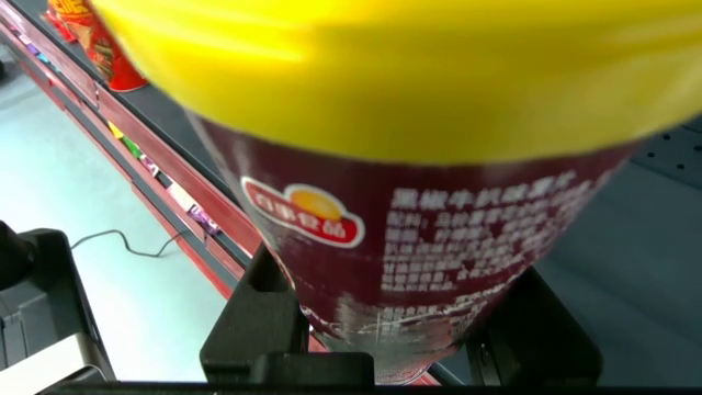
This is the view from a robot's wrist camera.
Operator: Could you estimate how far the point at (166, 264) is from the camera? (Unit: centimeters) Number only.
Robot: 138.8
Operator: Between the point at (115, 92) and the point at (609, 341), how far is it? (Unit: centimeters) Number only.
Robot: 63.0
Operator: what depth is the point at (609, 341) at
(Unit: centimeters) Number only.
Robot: 25.3
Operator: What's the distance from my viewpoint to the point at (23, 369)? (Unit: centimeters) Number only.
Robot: 38.7
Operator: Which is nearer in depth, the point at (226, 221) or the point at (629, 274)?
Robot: point at (629, 274)
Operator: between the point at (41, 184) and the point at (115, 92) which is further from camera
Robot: point at (41, 184)
